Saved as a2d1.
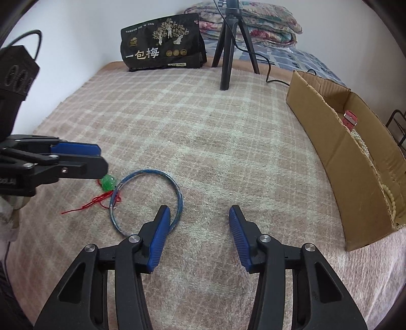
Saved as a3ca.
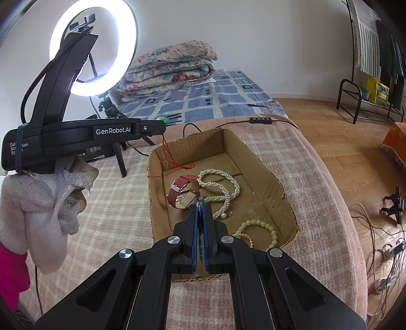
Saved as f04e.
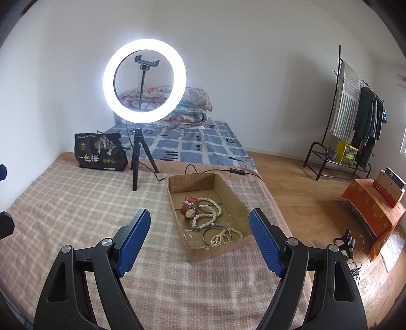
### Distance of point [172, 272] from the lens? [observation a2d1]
9.7 cm

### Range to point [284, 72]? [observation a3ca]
117.8 cm

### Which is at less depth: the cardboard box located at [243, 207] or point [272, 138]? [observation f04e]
the cardboard box located at [243, 207]

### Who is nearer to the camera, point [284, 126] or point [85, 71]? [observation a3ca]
point [85, 71]

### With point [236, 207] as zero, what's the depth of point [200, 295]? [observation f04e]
-18.9 cm

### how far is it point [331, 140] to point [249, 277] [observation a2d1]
15.5 cm

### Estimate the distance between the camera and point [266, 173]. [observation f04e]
140.6 cm

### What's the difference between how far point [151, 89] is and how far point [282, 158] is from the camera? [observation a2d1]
11.1 cm

